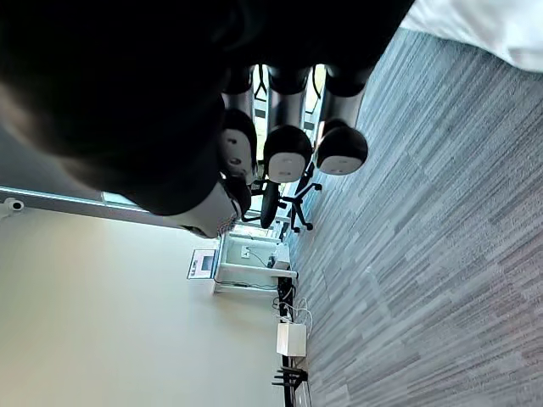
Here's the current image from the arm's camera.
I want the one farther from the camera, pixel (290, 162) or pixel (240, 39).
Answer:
Of the two, pixel (290, 162) and pixel (240, 39), the farther is pixel (290, 162).
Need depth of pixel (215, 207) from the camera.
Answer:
In this image, the depth of pixel (215, 207) is roughly 102 millimetres.
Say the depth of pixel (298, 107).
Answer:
Pixel (298, 107) has a depth from the camera of 133 millimetres.
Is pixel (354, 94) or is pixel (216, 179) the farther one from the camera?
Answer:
Of pixel (354, 94) and pixel (216, 179), the more remote from the camera is pixel (354, 94).
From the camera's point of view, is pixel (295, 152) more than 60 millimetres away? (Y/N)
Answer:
Y.
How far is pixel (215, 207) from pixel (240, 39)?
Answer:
Measured point to point, pixel (215, 207) and pixel (240, 39) are 57 millimetres apart.
